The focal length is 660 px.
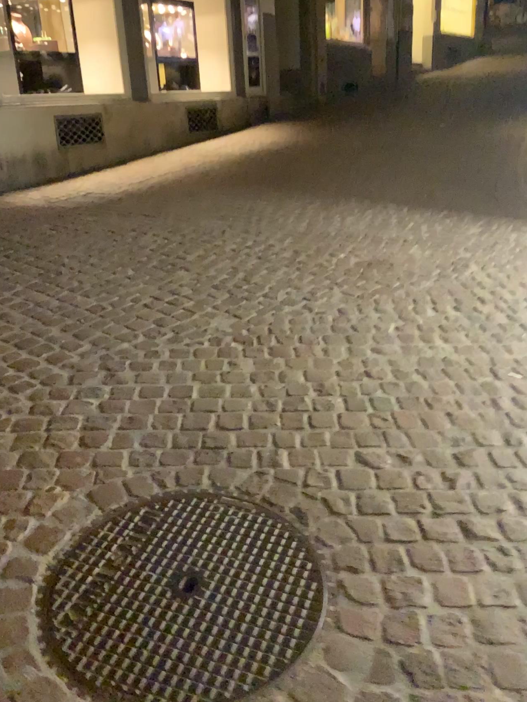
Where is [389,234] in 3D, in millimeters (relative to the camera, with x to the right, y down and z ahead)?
(819, -759, 4295)

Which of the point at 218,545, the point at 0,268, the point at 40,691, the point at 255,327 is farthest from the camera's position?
the point at 0,268

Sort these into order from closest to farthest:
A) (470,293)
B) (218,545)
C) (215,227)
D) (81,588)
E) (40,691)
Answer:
1. (40,691)
2. (81,588)
3. (218,545)
4. (470,293)
5. (215,227)

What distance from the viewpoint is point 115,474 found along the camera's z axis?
80.5 inches

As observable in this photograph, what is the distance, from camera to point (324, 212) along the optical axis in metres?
4.75

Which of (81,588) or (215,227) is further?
(215,227)

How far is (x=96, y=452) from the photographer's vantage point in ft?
7.00

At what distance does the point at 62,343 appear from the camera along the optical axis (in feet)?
9.30

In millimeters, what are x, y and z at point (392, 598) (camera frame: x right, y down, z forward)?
(313, 600, 1626)

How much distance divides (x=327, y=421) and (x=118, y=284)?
64.5 inches

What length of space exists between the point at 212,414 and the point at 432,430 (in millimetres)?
764

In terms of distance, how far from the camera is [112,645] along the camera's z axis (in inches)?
59.3

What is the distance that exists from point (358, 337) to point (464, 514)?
3.73 feet

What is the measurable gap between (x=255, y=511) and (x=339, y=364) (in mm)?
910

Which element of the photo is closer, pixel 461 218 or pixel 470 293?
pixel 470 293

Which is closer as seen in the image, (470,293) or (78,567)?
(78,567)

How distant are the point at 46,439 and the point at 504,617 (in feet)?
4.77

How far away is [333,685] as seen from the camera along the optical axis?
4.65 ft

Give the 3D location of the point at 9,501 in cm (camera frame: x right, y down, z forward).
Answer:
(-73, 43, 191)

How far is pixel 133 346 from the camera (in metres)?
2.80

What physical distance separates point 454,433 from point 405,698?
103cm

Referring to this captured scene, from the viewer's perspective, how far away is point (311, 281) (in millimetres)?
3516

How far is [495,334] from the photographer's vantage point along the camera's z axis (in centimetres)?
295
